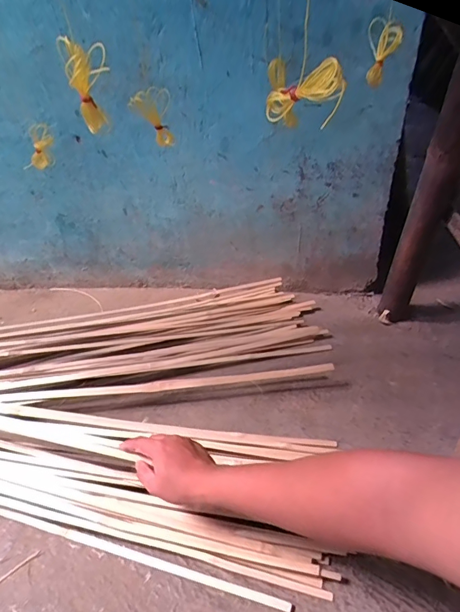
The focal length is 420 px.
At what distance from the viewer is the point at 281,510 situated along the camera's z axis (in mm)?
455

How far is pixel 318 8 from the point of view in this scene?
0.686 m

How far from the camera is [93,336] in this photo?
87.9 cm

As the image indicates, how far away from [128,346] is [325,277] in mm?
481

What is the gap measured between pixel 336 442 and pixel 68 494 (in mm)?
455

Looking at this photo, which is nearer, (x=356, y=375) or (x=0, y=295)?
(x=356, y=375)

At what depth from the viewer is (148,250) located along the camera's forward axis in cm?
102.2

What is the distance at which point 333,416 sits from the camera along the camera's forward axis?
78.5 cm

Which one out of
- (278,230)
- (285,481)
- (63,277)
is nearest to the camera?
(285,481)

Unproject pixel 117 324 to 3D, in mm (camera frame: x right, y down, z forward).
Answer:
(-241, 39, 908)

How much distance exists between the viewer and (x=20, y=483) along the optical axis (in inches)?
27.26

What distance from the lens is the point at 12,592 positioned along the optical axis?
24.25 inches

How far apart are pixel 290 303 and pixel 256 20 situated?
1.838 feet

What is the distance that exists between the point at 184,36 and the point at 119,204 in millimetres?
368

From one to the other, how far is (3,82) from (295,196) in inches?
23.45

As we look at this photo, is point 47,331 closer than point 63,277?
Yes

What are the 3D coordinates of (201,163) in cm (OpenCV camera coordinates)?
(-5.7, -28.8, 85.5)

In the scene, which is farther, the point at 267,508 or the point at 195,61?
the point at 195,61

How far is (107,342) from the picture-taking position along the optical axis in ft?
2.874

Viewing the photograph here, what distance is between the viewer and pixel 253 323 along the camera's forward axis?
3.092 ft

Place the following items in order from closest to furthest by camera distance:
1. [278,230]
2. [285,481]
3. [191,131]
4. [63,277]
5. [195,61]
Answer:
[285,481] < [195,61] < [191,131] < [278,230] < [63,277]

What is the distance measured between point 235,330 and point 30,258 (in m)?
0.560

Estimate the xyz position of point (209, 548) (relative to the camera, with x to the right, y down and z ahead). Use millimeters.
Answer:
(-29, 350, 614)
